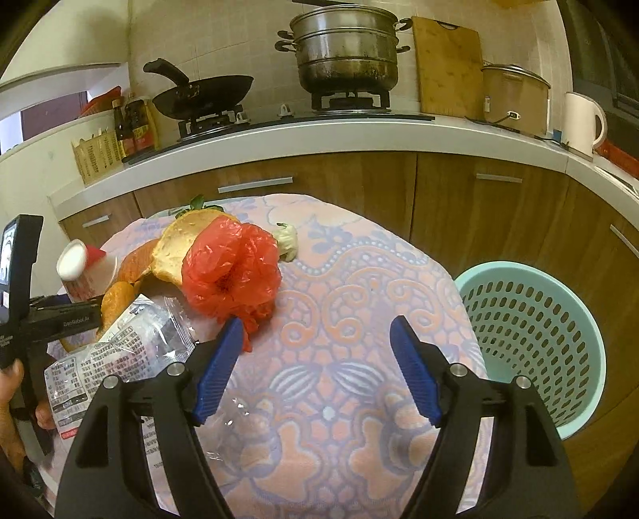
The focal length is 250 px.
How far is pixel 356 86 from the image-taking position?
0.51 m

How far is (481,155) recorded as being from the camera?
368mm

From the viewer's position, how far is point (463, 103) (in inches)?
28.26

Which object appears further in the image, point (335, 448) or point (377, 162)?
point (377, 162)

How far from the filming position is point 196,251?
0.13 m

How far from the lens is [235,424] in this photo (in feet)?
0.41

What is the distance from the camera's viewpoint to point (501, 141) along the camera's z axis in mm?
345

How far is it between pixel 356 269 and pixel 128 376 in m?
0.21

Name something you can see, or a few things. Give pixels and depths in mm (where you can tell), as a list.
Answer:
- red plastic bag [232,272]: 141 mm
- wok [204,96]: 471 mm
- light blue trash basket [535,319]
- rice cooker [515,96]
- steel steamer pot [348,48]
- white kettle [583,120]

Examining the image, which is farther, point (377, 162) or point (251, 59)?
point (251, 59)

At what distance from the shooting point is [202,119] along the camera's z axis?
1.986 ft

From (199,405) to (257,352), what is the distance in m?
0.11

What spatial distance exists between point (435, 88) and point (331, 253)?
3.014 feet

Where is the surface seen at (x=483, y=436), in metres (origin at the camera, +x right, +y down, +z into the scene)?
(0.105, 0.112, 0.098)

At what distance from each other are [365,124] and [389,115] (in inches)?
4.17

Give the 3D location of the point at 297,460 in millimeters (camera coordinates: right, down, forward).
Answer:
(-12, 116, 107)

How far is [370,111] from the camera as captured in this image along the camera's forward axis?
54.1 centimetres

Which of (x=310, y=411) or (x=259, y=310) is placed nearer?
(x=310, y=411)
